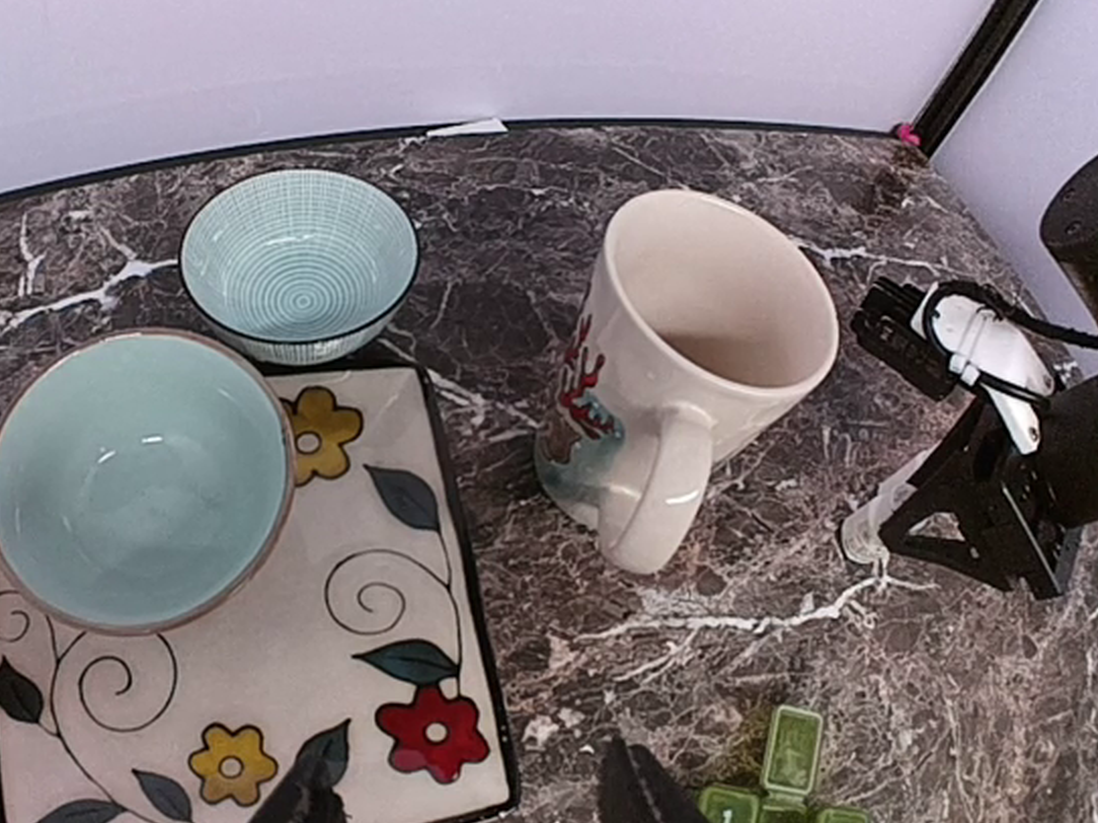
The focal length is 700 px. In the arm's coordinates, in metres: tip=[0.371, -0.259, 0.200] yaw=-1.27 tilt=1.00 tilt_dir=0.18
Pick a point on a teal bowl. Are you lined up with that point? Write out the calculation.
Teal bowl: pixel (136, 479)
Going straight down, the gripper lands at: (394, 797)
Offset right in the picture ≈ -0.111 m
Offset up in the picture ≈ 0.115 m
Picture right, in the arm's axes = (cos(yaw), sin(yaw)) = (cos(-1.27), sin(-1.27)) = (0.296, -0.955)
Picture up, in the arm's axes = (-sin(yaw), cos(yaw)) = (0.955, 0.296)
Move = offset right × picture right + offset up × picture up = -0.111 × (0.296, -0.955) + 0.115 × (0.955, 0.296) = (0.077, 0.140) m
Target = tip + move = (0.371, -0.259) + (0.077, 0.140) = (0.448, -0.119) m
Length of the move = √(0.077² + 0.140²) = 0.160 m
Lined up (within 0.02 m)? 0.160 ≥ 0.02, so no
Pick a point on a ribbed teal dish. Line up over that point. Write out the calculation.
Ribbed teal dish: pixel (298, 262)
Going straight down, the gripper lands at: (394, 797)
Offset right in the picture ≈ -0.059 m
Offset up in the picture ≈ 0.245 m
Picture right, in the arm's axes = (cos(yaw), sin(yaw)) = (cos(-1.27), sin(-1.27)) = (0.296, -0.955)
Picture up, in the arm's axes = (-sin(yaw), cos(yaw)) = (0.955, 0.296)
Move = offset right × picture right + offset up × picture up = -0.059 × (0.296, -0.955) + 0.245 × (0.955, 0.296) = (0.217, 0.129) m
Target = tip + move = (0.371, -0.259) + (0.217, 0.129) = (0.588, -0.130) m
Length of the move = √(0.217² + 0.129²) = 0.252 m
Already lined up (within 0.02 m)? 0.252 ≥ 0.02, so no
